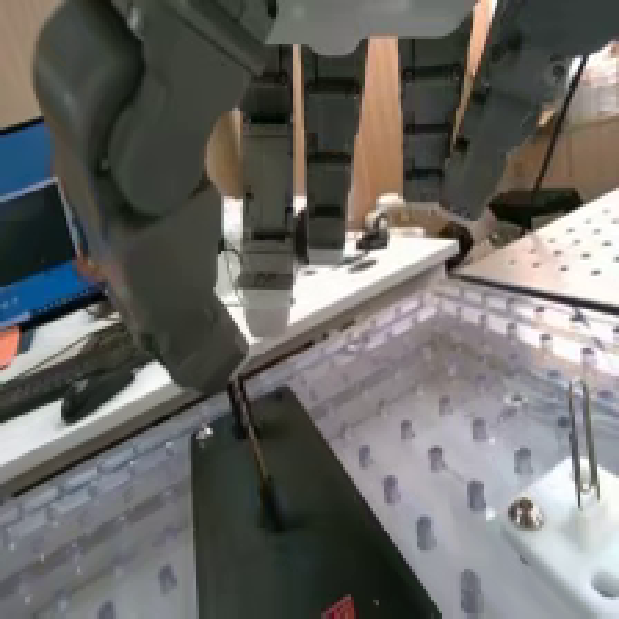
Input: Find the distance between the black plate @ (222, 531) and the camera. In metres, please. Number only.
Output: 0.160
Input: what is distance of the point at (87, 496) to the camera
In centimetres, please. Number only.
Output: 23.8
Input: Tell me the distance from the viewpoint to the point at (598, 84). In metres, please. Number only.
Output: 2.385
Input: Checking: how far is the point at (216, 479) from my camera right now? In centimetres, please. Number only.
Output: 19.2
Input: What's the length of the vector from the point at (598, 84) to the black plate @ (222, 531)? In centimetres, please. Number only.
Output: 310.8
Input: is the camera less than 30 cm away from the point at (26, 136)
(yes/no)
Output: No
